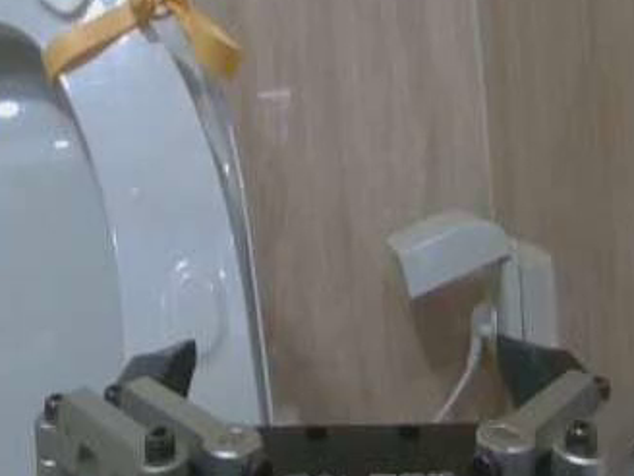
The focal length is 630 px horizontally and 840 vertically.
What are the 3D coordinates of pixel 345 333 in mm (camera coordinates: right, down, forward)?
(31, 75, 678)

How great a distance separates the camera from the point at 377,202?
684 millimetres

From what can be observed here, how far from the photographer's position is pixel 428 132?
688 millimetres

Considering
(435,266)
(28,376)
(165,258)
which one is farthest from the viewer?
(435,266)

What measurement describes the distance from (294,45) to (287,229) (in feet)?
0.497

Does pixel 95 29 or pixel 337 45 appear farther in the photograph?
pixel 337 45

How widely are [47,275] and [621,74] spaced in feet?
1.474

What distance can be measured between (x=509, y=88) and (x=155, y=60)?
0.422 meters

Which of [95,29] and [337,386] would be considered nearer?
[95,29]

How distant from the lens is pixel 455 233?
0.613 metres

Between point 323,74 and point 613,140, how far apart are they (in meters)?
0.303

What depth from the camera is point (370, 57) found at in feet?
2.256

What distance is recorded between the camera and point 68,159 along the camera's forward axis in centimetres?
46.1

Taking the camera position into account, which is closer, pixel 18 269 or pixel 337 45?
pixel 18 269

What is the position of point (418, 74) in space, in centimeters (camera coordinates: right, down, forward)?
(11.3, -13.6, 68.9)

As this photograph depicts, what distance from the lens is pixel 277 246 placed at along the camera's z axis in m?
0.678

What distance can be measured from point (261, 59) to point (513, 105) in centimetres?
28.1

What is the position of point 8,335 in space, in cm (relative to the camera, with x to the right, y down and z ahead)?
(-21.4, 5.0, 44.7)

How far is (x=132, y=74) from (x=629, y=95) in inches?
14.71

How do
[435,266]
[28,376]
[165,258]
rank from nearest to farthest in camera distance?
[165,258] → [28,376] → [435,266]

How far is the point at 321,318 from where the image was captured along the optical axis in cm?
67.8

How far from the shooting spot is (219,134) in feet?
1.357

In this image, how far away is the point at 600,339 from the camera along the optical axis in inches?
22.53
